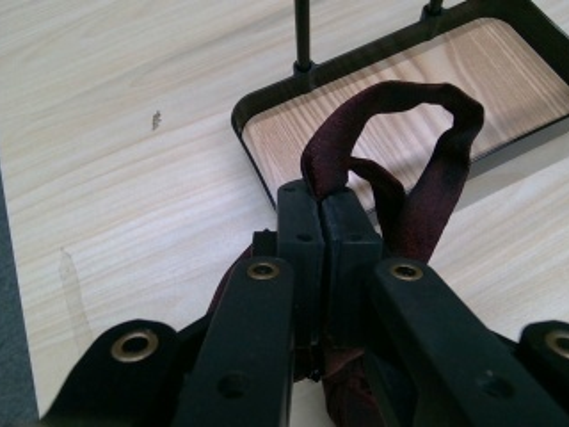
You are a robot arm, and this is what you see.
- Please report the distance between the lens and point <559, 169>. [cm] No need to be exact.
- The depth is 22 cm.
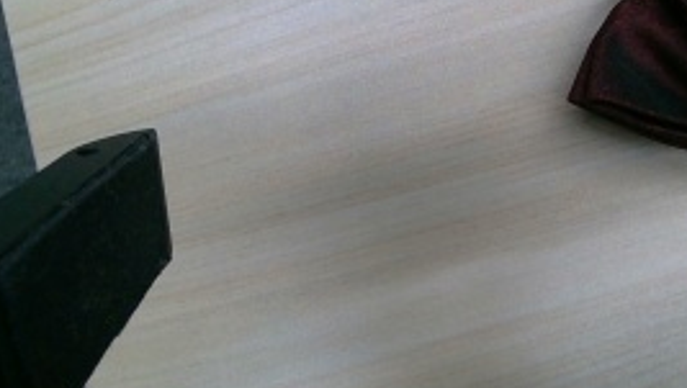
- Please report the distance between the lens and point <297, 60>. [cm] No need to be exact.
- The depth is 16 cm.
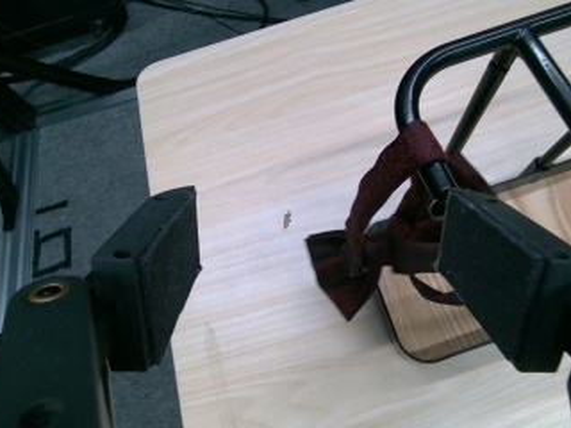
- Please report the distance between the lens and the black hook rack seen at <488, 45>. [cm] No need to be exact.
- The depth is 13 cm.
